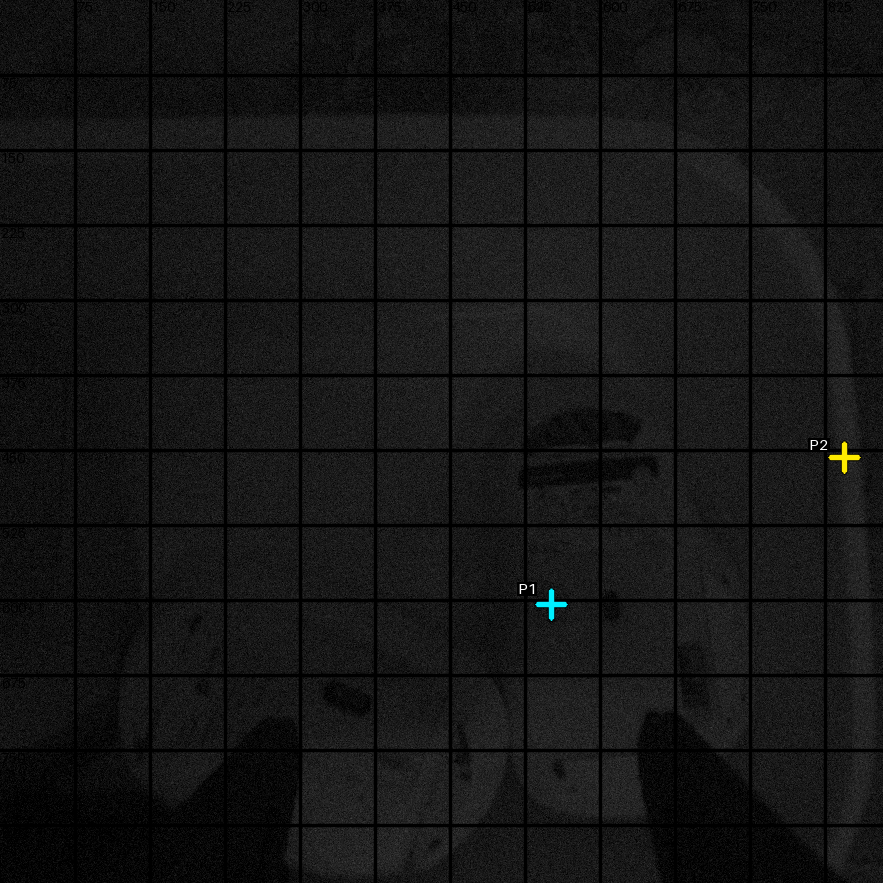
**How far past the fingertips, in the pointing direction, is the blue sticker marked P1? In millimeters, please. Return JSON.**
{"estimate_mm": 35}

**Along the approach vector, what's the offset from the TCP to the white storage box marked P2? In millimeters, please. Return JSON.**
{"estimate_mm": 26}

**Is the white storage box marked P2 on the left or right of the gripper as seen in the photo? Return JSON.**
{"estimate": "right"}

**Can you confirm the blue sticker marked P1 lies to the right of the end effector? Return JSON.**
{"estimate": true}

